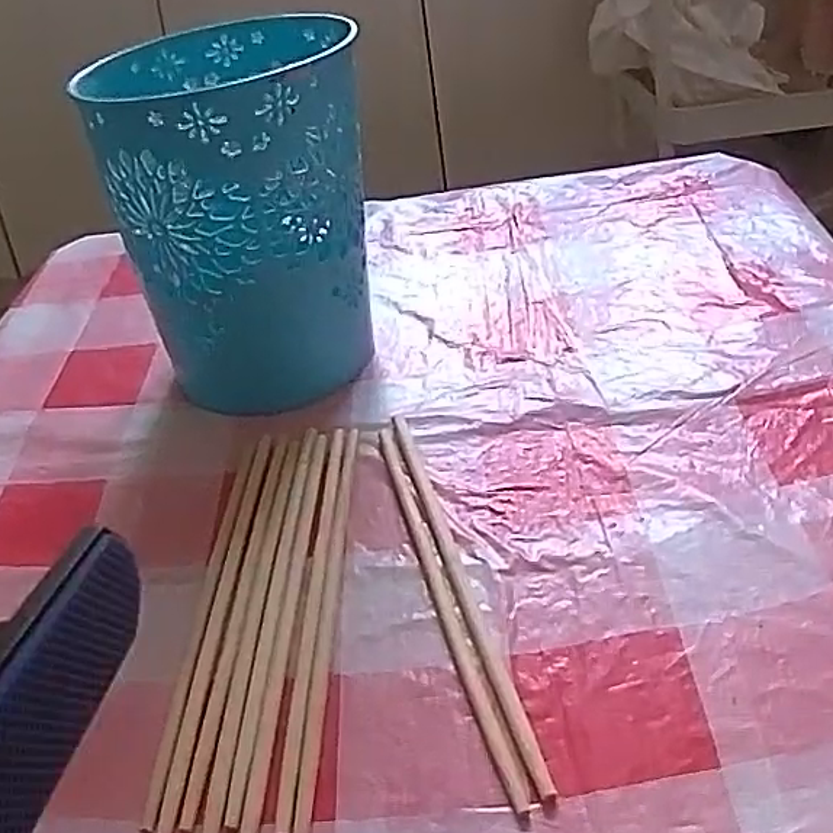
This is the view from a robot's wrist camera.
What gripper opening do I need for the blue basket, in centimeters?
approximately 10.5 cm

